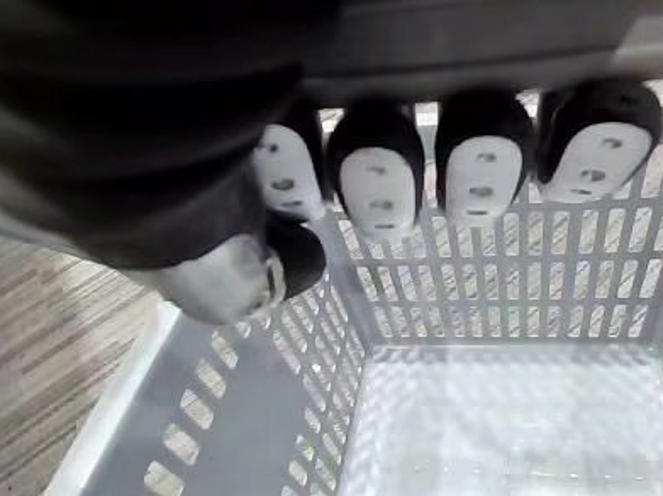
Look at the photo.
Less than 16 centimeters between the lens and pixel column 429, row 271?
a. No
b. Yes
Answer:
a. No
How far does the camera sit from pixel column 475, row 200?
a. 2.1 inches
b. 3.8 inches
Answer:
b. 3.8 inches
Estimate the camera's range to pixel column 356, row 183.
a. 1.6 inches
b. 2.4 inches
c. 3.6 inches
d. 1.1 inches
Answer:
c. 3.6 inches
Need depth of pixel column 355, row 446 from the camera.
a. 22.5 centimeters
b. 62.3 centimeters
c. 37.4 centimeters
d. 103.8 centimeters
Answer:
c. 37.4 centimeters
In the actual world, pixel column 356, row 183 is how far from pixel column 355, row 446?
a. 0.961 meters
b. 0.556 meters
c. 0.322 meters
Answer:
c. 0.322 meters
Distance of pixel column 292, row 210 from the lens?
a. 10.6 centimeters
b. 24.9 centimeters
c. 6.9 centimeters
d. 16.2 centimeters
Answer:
a. 10.6 centimeters
